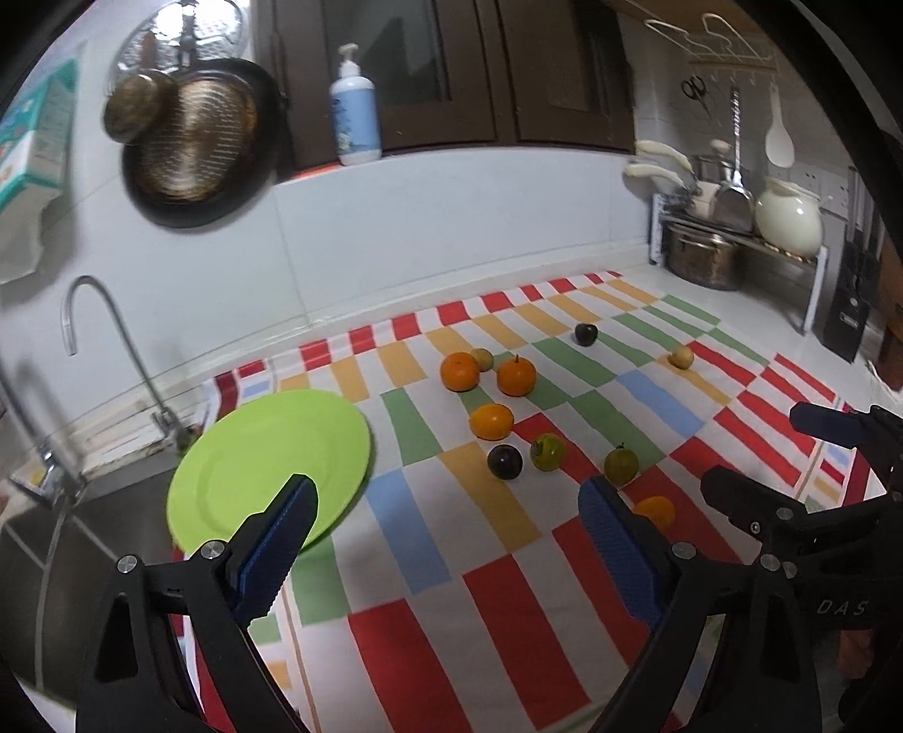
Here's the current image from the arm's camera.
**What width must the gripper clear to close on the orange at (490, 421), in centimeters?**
About 3.8 cm.

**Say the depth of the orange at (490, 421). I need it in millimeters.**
About 287 mm.

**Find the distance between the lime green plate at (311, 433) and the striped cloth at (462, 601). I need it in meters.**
About 0.217 m.

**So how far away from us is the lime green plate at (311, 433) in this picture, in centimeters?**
About 32.3 cm.

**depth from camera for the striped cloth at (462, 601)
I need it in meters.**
About 0.185 m.

